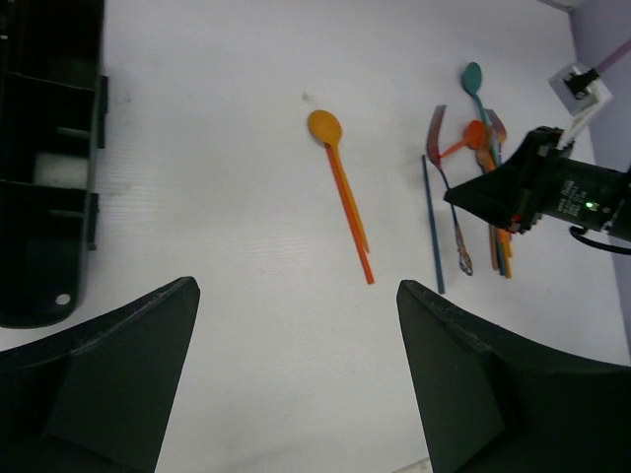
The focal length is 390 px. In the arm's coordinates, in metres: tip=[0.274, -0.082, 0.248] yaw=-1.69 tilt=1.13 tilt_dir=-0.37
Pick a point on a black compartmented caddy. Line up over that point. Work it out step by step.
Black compartmented caddy: at (39, 246)
Going straight down, the gripper lands at: (185, 301)
Offset right in the picture ≈ -0.117 m
Offset up in the picture ≈ 0.039 m
Picture right, in the arm's axes = (cos(yaw), sin(yaw)) = (cos(-1.69), sin(-1.69)) = (-0.119, -0.993)
Picture up, in the arm's axes = (-sin(yaw), cos(yaw)) = (0.993, -0.119)
Move = offset right × picture right + offset up × picture up = -0.117 × (-0.119, -0.993) + 0.039 × (0.993, -0.119) = (0.053, 0.112) m
New position = tip + move = (0.274, -0.082) + (0.053, 0.112) = (0.327, 0.030) m
Length of the move = √(0.053² + 0.112²) = 0.124 m
Lined up to begin with (within 0.02 m)? 0.124 ≥ 0.02, so no
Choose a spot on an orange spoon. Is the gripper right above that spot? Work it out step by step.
Orange spoon: at (325, 126)
Going straight down, the gripper lands at: (185, 301)
Offset right in the picture ≈ 0.140 m
Offset up in the picture ≈ 0.201 m
Picture right, in the arm's axes = (cos(yaw), sin(yaw)) = (cos(-1.69), sin(-1.69)) = (-0.119, -0.993)
Picture up, in the arm's axes = (-sin(yaw), cos(yaw)) = (0.993, -0.119)
Move = offset right × picture right + offset up × picture up = 0.140 × (-0.119, -0.993) + 0.201 × (0.993, -0.119) = (0.183, -0.163) m
New position = tip + move = (0.274, -0.082) + (0.183, -0.163) = (0.457, -0.245) m
Length of the move = √(0.183² + (-0.163)²) = 0.245 m
Lined up (within 0.02 m)? 0.245 ≥ 0.02, so no
